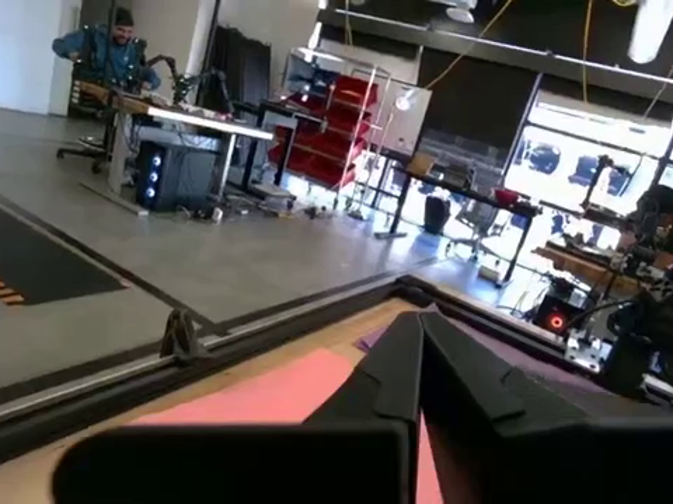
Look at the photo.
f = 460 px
### What is the distance between the camera and the point at (x=143, y=111)?
a) 1.5 m
b) 3.2 m
b

### closer one? the point at (x=119, y=227) / the point at (x=421, y=32)
a) the point at (x=119, y=227)
b) the point at (x=421, y=32)
a

### Out of the point at (x=368, y=319) and the point at (x=110, y=94), which is closer in?
a) the point at (x=368, y=319)
b) the point at (x=110, y=94)
a

### From the camera, how far is the point at (x=98, y=245)?
a) 2.7 m
b) 1.6 m
a

